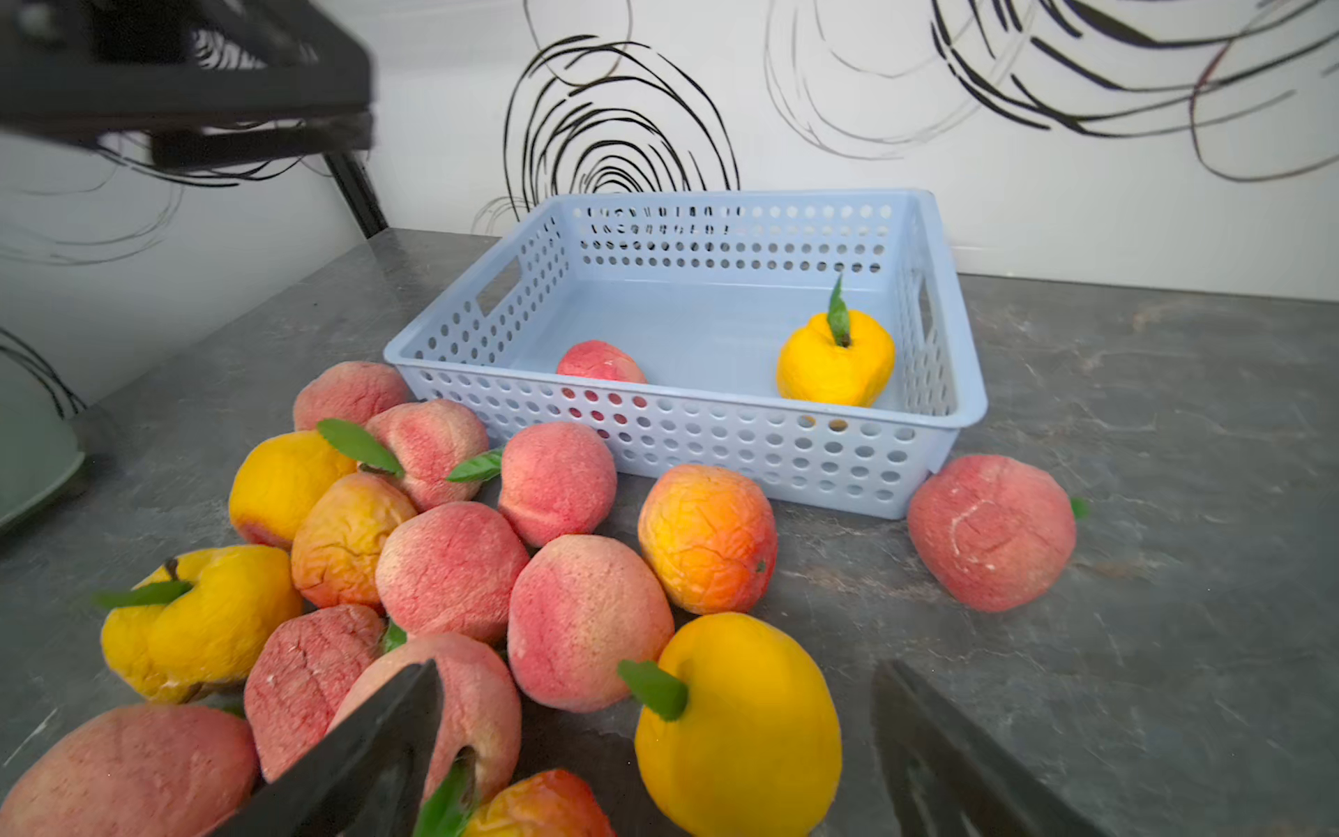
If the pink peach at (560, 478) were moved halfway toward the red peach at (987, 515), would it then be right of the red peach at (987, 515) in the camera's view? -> No
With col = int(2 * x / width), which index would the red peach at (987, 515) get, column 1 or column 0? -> Column 1
